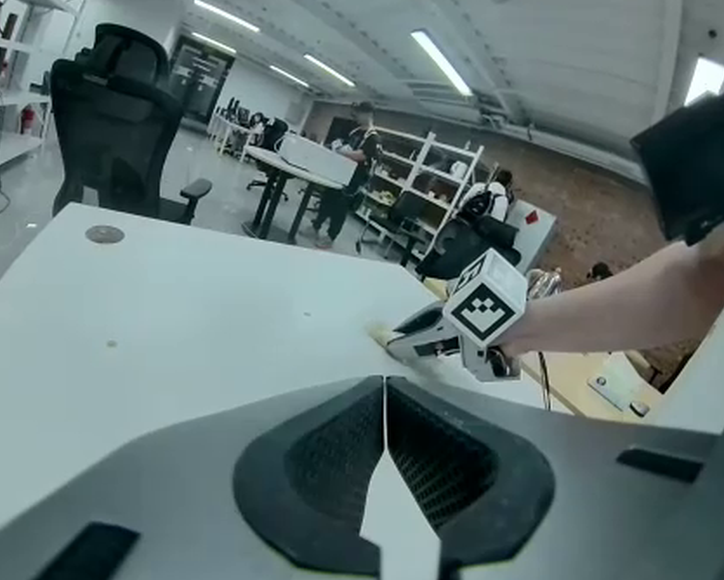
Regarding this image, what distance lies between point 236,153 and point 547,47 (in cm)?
569.9

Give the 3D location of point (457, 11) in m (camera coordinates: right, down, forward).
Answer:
(0.896, -2.660, 1.582)

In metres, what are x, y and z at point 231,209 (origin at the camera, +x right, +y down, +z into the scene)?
(-1.458, -0.860, 2.672)

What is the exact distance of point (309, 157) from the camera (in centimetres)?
210.3

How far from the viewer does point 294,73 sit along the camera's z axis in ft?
14.343

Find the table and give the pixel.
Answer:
[132, 316]

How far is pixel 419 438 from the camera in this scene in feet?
0.295

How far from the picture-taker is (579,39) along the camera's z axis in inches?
45.72

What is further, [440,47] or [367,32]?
[367,32]

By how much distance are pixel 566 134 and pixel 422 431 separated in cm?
449.5

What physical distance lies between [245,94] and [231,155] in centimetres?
138.6

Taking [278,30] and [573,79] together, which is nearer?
[573,79]

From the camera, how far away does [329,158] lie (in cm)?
213.8

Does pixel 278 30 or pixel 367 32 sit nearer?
pixel 367 32

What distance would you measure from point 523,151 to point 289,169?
3414 millimetres

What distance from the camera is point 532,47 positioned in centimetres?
160.5

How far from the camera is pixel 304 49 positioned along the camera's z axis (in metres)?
3.681

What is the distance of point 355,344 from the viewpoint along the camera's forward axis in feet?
1.240
